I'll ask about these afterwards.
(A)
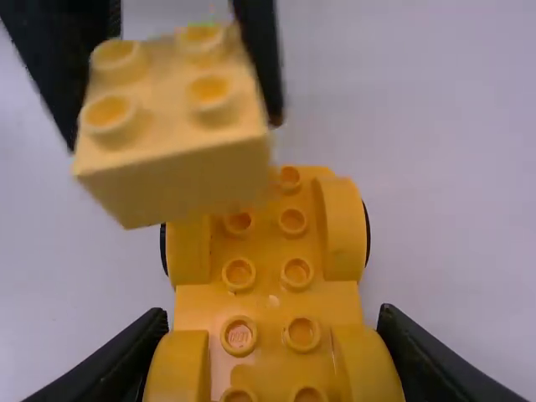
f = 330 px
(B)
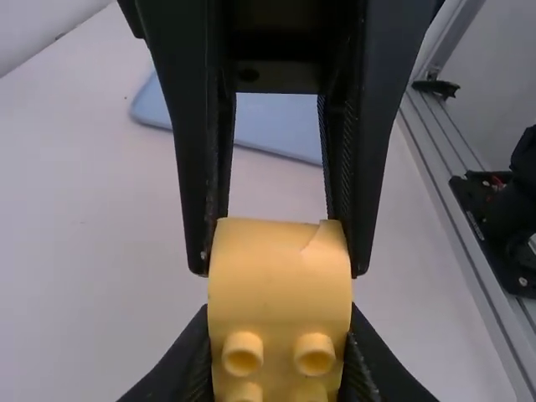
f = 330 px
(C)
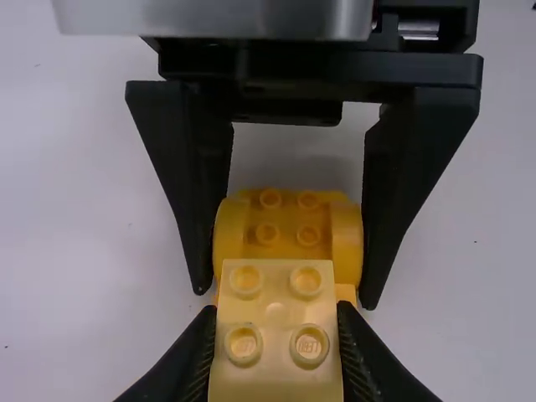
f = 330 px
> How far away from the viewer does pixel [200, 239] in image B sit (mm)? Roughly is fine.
74
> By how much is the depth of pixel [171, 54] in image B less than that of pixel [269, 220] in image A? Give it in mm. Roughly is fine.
24
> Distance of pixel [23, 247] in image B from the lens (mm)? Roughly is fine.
299
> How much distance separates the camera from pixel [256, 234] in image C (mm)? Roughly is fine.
119
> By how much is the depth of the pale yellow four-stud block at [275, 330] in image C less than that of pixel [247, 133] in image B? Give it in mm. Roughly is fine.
415
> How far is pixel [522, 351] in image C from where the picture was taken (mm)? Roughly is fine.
127
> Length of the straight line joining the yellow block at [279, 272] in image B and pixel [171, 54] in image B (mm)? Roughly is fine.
52
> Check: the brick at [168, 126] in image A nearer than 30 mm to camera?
Nope
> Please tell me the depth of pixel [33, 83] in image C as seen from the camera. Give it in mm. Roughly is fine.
221
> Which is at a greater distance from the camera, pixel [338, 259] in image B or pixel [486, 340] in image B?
pixel [486, 340] in image B
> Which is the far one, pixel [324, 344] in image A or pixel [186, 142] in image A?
pixel [324, 344] in image A
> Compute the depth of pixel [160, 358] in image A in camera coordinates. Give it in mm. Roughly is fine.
69
